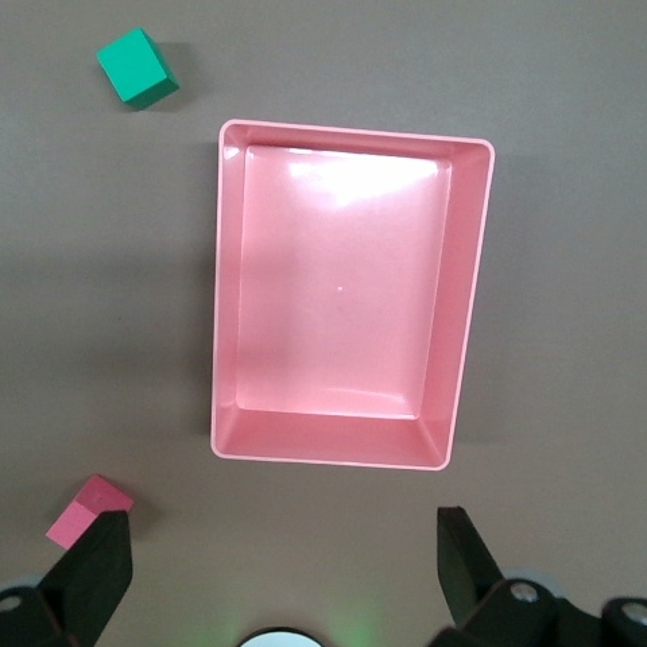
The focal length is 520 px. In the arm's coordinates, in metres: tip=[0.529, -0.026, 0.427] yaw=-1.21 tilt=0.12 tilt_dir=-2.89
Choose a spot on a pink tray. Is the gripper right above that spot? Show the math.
Pink tray: pixel (349, 232)
Where the gripper would land: (310, 288)
Error right in the picture ≈ 0.044 m
Error up in the picture ≈ 0.062 m
Picture right, in the arm's axes = (cos(yaw), sin(yaw)) = (cos(-1.21), sin(-1.21)) = (0.353, -0.936)
Picture up, in the arm's axes = (-sin(yaw), cos(yaw)) = (0.936, 0.353)
Move = error right × picture right + error up × picture up = 0.044 × (0.353, -0.936) + 0.062 × (0.936, 0.353) = (0.074, -0.019) m
New position = tip + move = (0.529, -0.026) + (0.074, -0.019) = (0.603, -0.045) m
Length of the move = √(0.074² + (-0.019)²) = 0.076 m
Lined up (within 0.02 m)? 0.076 ≥ 0.02, so no
